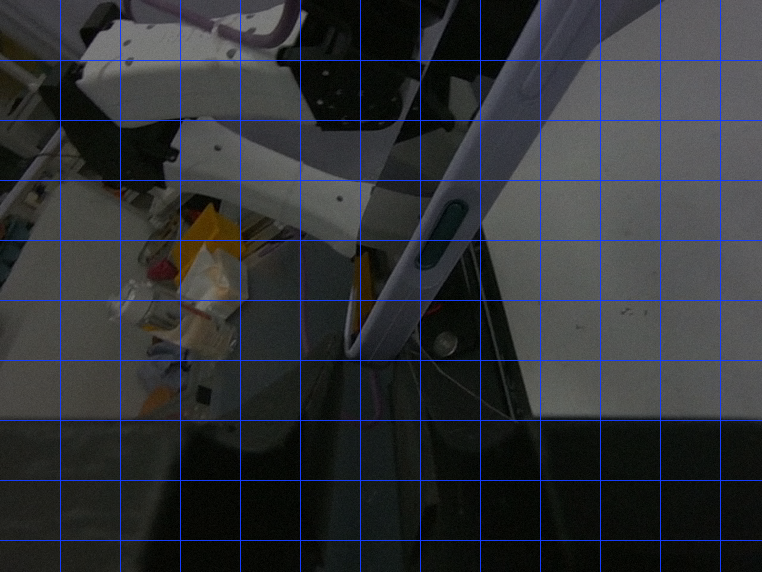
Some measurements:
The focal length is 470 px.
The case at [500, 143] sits 3.2 inches from the gripper's fingertips.
